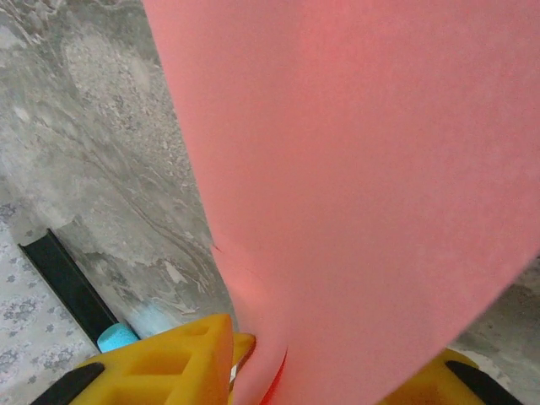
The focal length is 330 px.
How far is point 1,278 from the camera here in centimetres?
59.5

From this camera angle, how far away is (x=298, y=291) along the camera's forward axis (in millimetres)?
116

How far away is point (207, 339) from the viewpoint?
0.07 metres

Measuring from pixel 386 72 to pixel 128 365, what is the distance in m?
0.07

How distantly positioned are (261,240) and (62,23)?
12.2 cm

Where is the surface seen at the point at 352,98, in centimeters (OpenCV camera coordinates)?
(1.7, -2.2, 6.8)

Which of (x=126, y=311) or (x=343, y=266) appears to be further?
(x=126, y=311)

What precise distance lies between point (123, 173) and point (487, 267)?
166mm

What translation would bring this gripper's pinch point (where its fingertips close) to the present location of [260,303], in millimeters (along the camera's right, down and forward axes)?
(-6, 7, 45)

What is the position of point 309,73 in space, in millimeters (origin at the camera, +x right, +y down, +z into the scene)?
(8, -28, 72)

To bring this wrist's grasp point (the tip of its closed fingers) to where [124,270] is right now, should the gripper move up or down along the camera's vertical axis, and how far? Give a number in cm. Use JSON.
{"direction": "down", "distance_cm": 2.5}

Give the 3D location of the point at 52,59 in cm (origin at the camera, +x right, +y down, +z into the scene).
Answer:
(-10.7, -7.0, 16.0)

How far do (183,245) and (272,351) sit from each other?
0.07m

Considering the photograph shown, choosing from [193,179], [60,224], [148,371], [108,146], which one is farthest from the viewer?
[60,224]

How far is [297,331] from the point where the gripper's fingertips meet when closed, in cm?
3.4

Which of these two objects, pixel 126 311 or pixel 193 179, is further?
pixel 126 311

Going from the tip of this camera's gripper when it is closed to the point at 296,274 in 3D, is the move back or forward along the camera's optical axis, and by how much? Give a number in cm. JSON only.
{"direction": "forward", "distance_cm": 1.9}

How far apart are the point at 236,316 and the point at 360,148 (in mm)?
116

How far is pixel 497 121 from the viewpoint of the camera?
0.177 ft

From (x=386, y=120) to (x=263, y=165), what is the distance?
40 millimetres

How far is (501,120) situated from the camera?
5.3 centimetres

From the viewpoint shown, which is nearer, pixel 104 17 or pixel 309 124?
pixel 309 124

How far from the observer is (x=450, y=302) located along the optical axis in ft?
0.25

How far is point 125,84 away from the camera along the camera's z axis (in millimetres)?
127

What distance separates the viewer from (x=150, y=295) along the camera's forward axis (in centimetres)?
27.9

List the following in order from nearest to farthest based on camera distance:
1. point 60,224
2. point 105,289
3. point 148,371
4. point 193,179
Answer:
point 148,371 < point 193,179 < point 60,224 < point 105,289

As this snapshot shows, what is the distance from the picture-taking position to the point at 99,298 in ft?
1.64
